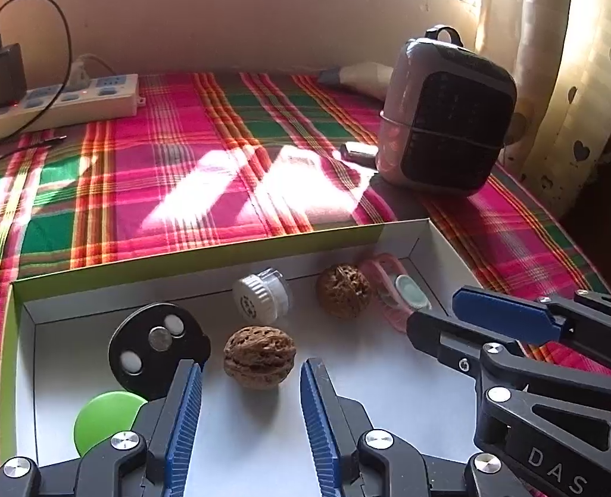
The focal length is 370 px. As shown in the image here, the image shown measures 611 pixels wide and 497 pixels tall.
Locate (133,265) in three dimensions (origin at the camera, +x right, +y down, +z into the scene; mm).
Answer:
(-79, 7, 156)

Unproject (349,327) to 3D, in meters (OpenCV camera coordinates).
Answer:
(0.025, 0.043, 0.198)

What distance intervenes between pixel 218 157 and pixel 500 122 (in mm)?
244

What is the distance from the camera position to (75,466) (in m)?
0.062

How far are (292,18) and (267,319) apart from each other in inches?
18.00

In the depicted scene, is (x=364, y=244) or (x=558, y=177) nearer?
(x=364, y=244)

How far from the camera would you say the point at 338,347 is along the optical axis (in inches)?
7.37

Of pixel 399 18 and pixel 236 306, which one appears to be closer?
pixel 236 306

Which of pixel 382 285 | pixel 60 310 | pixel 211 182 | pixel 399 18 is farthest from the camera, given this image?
pixel 399 18

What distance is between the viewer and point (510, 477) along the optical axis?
2.44 inches

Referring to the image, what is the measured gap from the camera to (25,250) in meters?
0.184

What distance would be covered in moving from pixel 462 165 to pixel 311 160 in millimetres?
134

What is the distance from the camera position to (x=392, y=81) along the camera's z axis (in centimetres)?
27.1

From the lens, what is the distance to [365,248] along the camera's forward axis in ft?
0.722

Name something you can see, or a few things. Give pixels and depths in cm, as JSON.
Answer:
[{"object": "white tray", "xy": [423, 235], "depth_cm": 23.3}, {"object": "checked cloth", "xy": [155, 170], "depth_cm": 26.8}]

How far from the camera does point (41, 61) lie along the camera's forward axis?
0.346m

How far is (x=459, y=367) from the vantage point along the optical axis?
0.126 meters

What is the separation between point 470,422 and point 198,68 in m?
0.506
